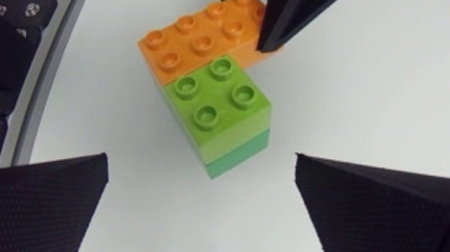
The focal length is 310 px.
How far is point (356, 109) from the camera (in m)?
0.240
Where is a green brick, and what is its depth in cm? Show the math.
Position in the image: (220, 104)
Edge pixels: (199, 68), (242, 143)
Size in pixels = √((242 − 199)² + (143 − 68)²) = 86 px
Physical size ≈ 3.5 cm
Depth = focal length × physical size ÷ size in pixels = 310 × 3.5 ÷ 86 = 12.6 cm
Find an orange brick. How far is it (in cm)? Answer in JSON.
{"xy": [210, 34], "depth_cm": 14.1}
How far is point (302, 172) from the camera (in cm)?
10.5
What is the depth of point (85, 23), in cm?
28.9
